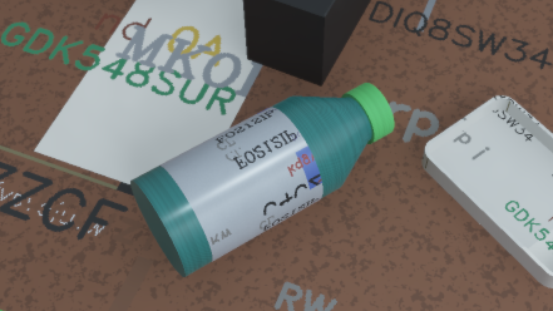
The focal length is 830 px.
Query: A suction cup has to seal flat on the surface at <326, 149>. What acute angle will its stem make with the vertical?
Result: 42°
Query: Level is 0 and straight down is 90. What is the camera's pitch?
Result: 56°
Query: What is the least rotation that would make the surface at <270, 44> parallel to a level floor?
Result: 90°
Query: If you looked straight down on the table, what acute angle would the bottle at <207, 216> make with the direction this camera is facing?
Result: 58°
